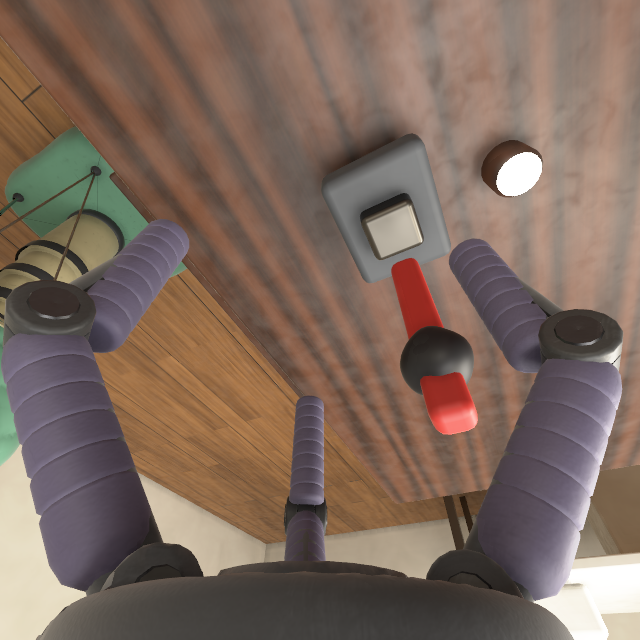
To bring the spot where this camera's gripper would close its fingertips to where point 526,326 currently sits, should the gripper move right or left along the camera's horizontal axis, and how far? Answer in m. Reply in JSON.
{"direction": "right", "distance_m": 0.049}

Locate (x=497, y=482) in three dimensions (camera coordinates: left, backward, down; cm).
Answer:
(-3.2, -5.9, 2.9)

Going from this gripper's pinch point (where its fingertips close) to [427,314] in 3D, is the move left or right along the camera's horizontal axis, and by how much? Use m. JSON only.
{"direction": "right", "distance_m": 0.080}

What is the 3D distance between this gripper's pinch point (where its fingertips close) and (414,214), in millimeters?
276

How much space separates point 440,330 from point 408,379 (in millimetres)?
38

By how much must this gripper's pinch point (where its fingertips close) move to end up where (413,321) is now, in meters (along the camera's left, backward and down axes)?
(-0.070, -0.113, 0.004)

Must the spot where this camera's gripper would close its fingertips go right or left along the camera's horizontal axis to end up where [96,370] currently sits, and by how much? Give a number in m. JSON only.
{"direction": "left", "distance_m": 0.042}

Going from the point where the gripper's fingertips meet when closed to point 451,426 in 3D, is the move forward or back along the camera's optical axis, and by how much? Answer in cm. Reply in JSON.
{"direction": "forward", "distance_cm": 5.8}

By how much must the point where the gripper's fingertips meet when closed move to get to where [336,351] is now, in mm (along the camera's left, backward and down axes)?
(-33, -498, 63)

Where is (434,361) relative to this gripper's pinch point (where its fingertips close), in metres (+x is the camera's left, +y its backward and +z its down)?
(-0.071, -0.070, 0.028)

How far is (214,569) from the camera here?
307.2cm

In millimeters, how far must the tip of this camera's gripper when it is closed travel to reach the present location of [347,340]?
483

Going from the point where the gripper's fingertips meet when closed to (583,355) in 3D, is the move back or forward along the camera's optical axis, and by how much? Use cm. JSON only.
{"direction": "back", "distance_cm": 6.6}

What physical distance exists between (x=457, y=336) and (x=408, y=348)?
0.102 ft

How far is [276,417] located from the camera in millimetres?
2150

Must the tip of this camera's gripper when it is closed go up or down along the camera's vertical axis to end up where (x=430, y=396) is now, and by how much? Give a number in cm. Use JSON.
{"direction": "down", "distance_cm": 4.8}

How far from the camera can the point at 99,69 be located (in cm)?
35.6

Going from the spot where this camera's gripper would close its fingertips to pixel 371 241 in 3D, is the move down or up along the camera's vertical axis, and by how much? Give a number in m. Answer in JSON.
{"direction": "up", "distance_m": 0.087}

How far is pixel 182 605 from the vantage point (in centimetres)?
3.2

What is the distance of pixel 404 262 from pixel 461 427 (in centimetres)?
16.0
